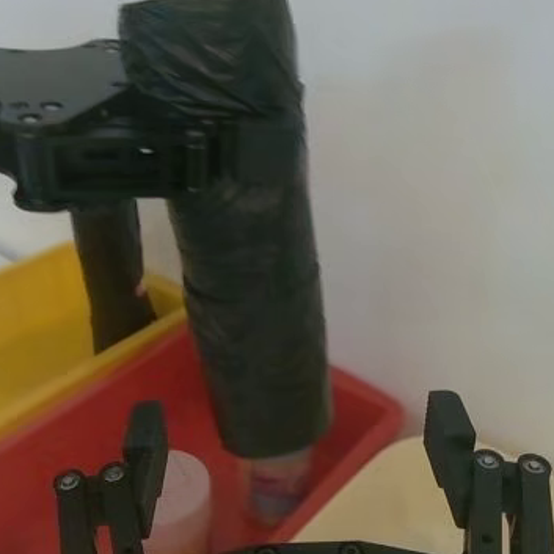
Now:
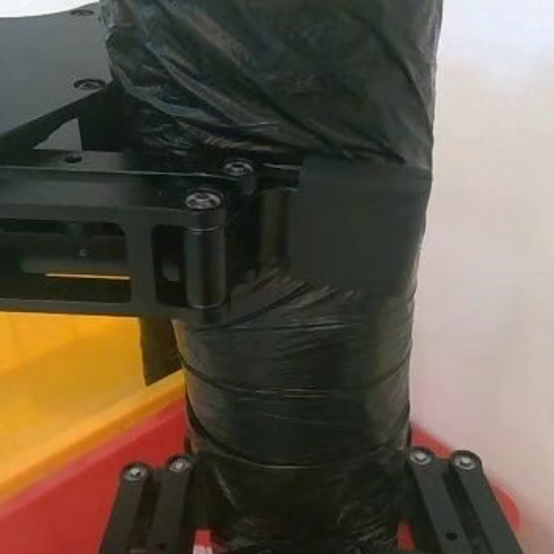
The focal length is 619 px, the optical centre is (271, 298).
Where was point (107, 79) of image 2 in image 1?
[129, 83]
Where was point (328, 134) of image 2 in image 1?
[246, 100]
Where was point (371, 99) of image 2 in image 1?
[265, 82]
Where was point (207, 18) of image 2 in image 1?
[186, 47]
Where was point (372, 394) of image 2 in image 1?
[280, 244]
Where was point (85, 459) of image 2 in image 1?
[59, 406]
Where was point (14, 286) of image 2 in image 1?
[96, 184]
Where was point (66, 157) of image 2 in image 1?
[116, 118]
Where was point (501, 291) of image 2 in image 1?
[369, 236]
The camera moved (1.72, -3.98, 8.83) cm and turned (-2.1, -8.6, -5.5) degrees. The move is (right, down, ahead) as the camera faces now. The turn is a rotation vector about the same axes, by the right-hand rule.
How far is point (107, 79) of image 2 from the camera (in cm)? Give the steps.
In image 1: (129, 83)
Lens distortion: small
Without the rotation = (129, 83) rotated by (2.1, 8.6, 5.5) degrees = (245, 54)
Parallax in x = 245 − 107 = 138 px
Pixels from centre = 245 − 271 = -26 px
Depth = (focal length × move right − pixels from centre × move ahead) ÷ parallax = (619 × 1.72 − (-26) × 8.83) ÷ 138 = (1064.68 − (-229.58)) ÷ 138 = 1294.26 ÷ 138 = 9.4 cm
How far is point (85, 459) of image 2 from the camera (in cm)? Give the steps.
In image 1: (59, 406)
Lens distortion: small
Without the rotation = (59, 406) rotated by (2.1, 8.6, 5.5) degrees = (151, 363)
Parallax in y = 363 − 459 = -96 px
Pixels from centre = 363 − 298 = 65 px
Depth = (focal length × move down − pixels from centre × move ahead) ÷ parallax = (619 × (-3.98) − 65 × 8.83) ÷ (-96) = (-2463.62 − 573.95) ÷ (-96) = -3037.57 ÷ (-96) = 31.6 cm
